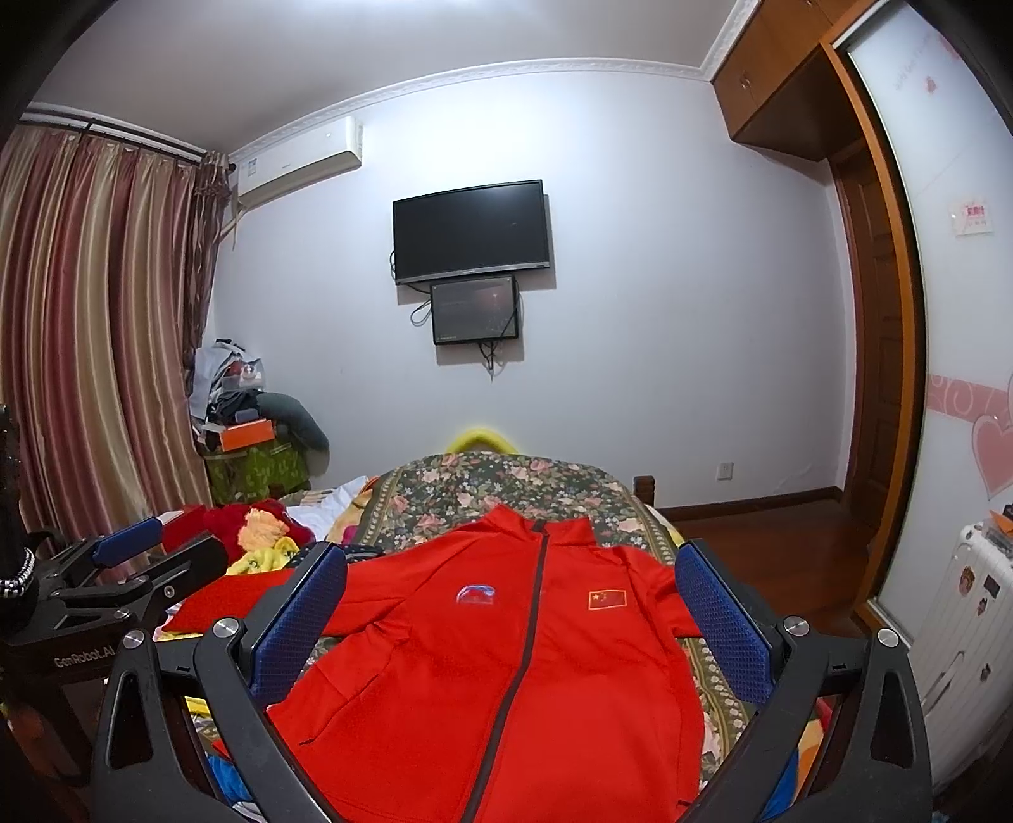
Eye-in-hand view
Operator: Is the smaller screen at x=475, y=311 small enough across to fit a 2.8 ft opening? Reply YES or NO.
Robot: YES
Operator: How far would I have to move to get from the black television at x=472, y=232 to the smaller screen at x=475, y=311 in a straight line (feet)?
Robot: About 1.3 ft
